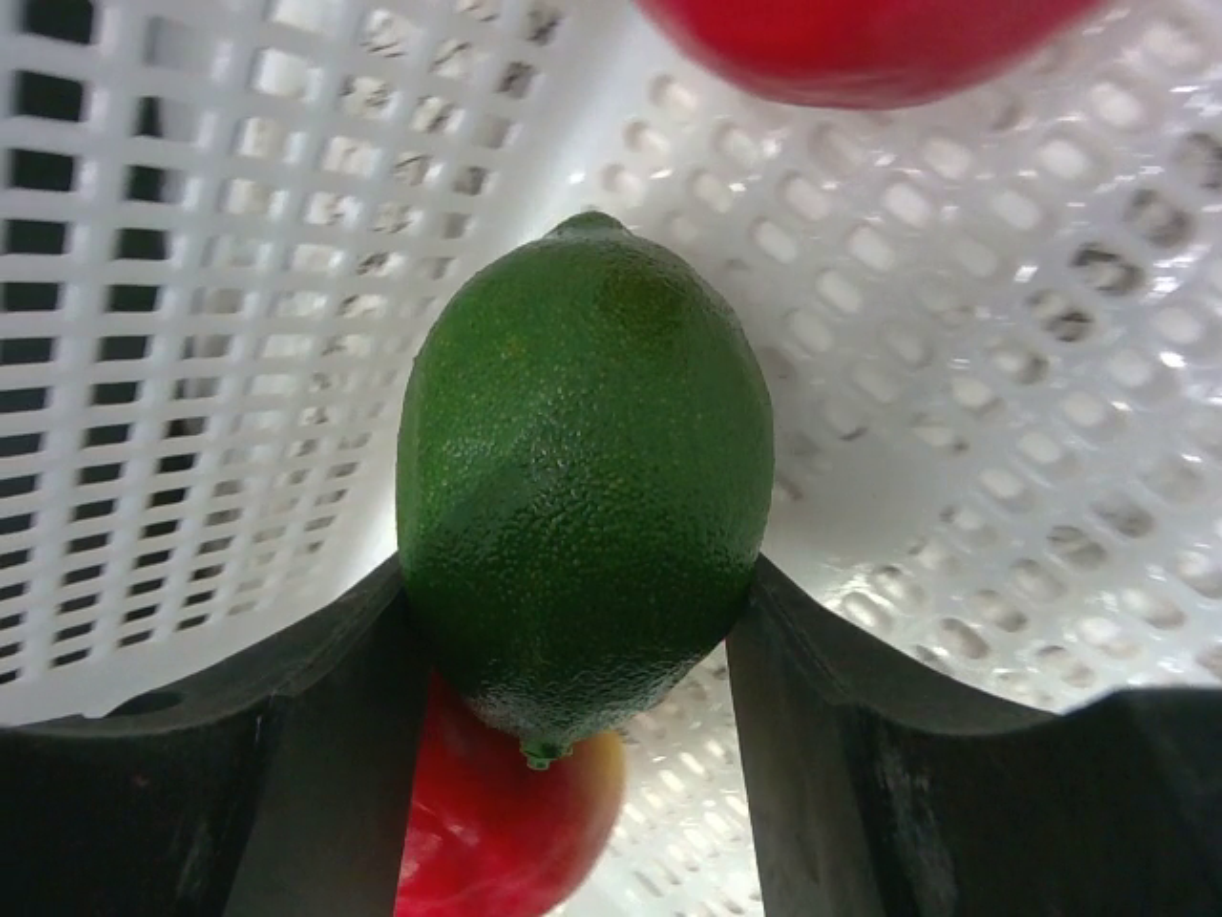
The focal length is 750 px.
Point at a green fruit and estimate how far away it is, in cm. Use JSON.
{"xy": [583, 495], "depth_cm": 9.9}
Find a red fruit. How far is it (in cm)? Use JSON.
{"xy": [804, 52], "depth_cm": 8.9}
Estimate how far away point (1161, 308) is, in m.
0.12
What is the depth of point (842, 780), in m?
0.07
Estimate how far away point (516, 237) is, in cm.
16.8
